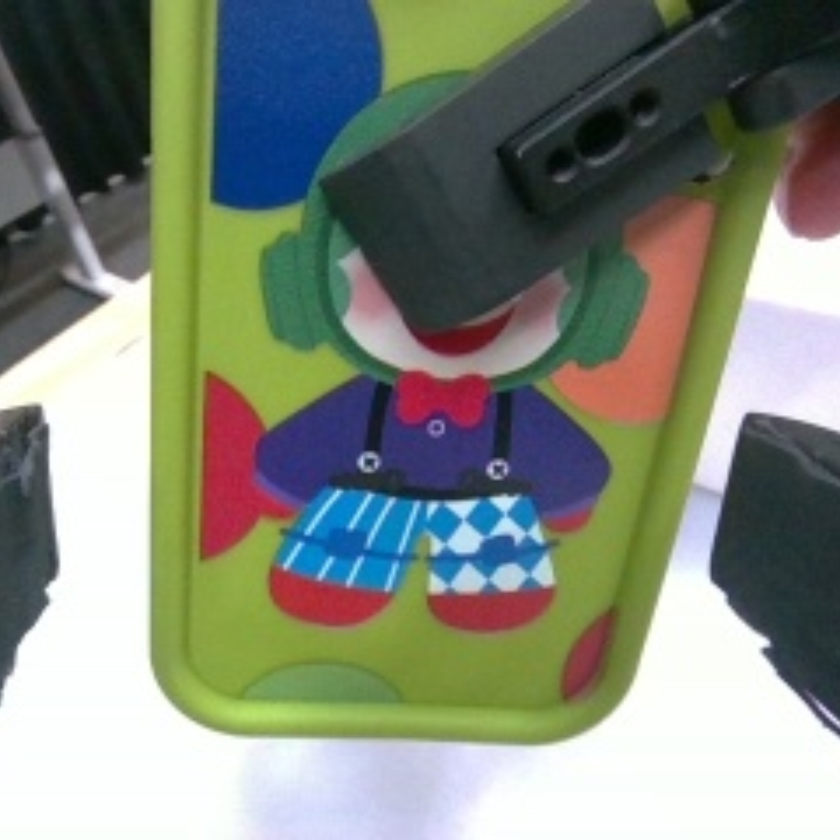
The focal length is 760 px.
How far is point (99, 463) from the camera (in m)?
0.38
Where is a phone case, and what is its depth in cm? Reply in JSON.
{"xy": [421, 484], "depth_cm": 9.9}
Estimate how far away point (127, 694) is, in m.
0.28
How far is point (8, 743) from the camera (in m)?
0.27
